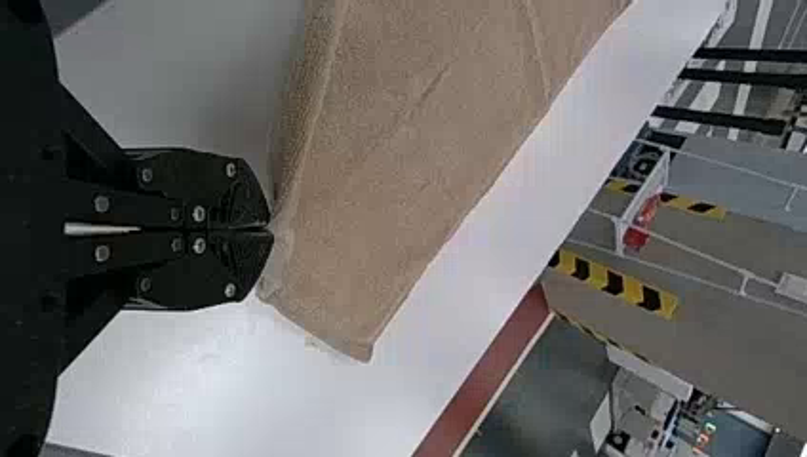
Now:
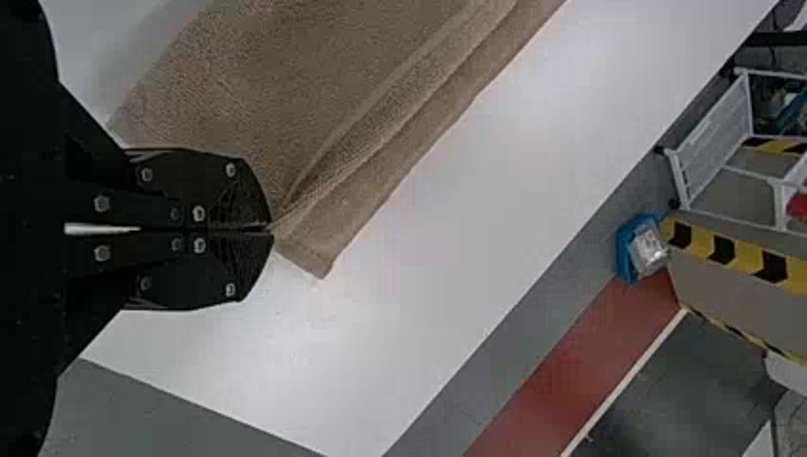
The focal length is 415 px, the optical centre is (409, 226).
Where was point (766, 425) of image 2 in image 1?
[606, 397]
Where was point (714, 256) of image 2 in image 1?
[576, 273]
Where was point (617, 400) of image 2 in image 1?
[501, 396]
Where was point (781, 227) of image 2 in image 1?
[619, 253]
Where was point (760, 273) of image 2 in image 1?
[606, 287]
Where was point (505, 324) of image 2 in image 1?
hidden
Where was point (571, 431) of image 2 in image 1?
[466, 428]
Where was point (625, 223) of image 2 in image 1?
hidden
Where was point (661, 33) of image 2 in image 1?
[564, 183]
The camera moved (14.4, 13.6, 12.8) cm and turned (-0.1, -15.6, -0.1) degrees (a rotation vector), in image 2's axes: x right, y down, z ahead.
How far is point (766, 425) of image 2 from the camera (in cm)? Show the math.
Same point in image 1: (606, 397)
Lens distortion: small
Without the rotation = (606, 397) rotated by (0.1, 15.6, 0.1) degrees = (769, 430)
Shift in y = 430 − 425 = 5 px, too small to triangulate
Depth ≈ 499.0 cm
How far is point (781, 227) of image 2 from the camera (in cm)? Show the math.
Same point in image 1: (619, 253)
Lens distortion: small
Without the rotation = (619, 253) rotated by (0.1, 15.6, 0.1) degrees = (788, 258)
Shift in y = 258 − 227 = 31 px
Pixels from centre = 258 − 226 = 32 px
Depth = (focal length × move down − pixels from centre × move ahead) ÷ shift = (415 × 13.6 − 32 × 12.8) ÷ 31 = (5644 − 409.6) ÷ 31 = 5234.4 ÷ 31 = 168.9 cm
